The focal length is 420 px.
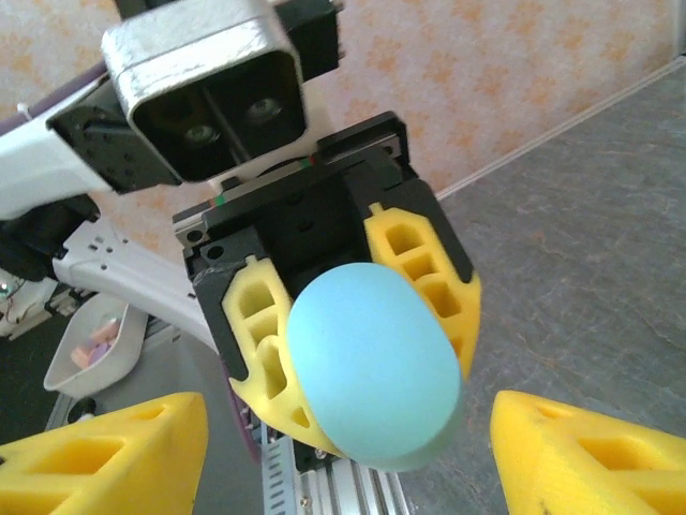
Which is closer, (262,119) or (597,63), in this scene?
(262,119)

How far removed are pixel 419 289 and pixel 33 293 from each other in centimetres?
138.0

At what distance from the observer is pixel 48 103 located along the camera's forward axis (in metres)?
0.280

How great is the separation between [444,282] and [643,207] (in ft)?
1.587

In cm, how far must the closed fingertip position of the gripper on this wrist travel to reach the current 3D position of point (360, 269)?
4.5

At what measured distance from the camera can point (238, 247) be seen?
0.141 m

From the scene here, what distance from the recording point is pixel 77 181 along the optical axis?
0.996 feet

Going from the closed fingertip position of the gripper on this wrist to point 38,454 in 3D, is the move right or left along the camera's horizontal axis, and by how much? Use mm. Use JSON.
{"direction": "left", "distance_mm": 49}

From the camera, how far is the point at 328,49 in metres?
0.119

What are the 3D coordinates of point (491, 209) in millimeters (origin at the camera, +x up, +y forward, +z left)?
(65, 611, -210)

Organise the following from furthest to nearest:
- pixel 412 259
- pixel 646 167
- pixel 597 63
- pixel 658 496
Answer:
pixel 597 63 > pixel 646 167 > pixel 412 259 > pixel 658 496

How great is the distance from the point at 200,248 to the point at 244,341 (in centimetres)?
4.9

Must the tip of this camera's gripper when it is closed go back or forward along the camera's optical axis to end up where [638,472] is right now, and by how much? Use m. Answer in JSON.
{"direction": "back", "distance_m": 0.034}

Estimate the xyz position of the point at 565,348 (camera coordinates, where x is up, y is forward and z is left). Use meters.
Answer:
(-0.095, 0.422, -0.221)

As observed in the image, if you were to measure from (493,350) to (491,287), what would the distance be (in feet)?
0.294

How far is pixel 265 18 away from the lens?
0.095m

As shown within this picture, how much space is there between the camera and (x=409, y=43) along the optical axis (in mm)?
622

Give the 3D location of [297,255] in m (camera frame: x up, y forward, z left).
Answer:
(-0.001, 0.169, 0.020)

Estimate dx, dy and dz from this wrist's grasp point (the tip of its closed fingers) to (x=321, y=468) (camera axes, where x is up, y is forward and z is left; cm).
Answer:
(-20.1, 36.7, 2.9)

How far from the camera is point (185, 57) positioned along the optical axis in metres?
0.092

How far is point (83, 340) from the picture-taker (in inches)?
32.65

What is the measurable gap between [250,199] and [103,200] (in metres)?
0.622

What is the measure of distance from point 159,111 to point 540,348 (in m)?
0.438

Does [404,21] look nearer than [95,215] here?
No

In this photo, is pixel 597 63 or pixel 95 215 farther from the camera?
pixel 597 63

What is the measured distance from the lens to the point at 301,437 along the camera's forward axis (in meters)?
0.118

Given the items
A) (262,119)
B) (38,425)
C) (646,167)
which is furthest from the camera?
(38,425)
